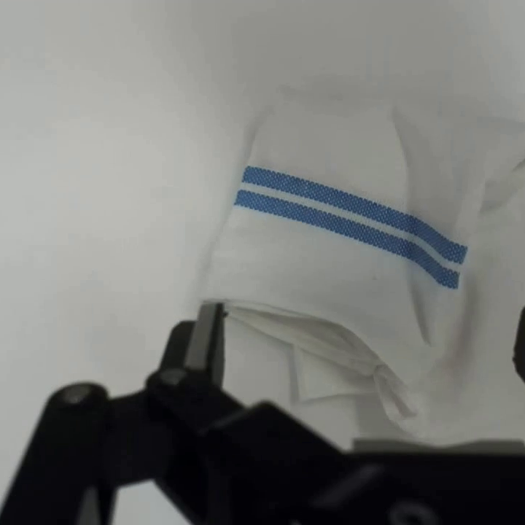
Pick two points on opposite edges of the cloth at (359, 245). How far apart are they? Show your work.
True size ≈ 19.8 cm
Endpoints: (305, 398), (411, 104)
Apparent size = √((411 − 305)² + (398 − 104)²) = 313 px
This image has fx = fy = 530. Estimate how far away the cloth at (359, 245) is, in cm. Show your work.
Depth = focal length × true size ÷ apparent size = 530 × 19.8 ÷ 313 = 33.5 cm
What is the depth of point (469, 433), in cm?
34.2
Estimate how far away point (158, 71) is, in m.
0.341
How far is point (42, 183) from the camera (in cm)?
36.1
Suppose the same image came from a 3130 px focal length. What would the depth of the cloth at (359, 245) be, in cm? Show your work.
Depth = focal length × true size ÷ apparent size = 3130 × 19.8 ÷ 313 = 198.0 cm
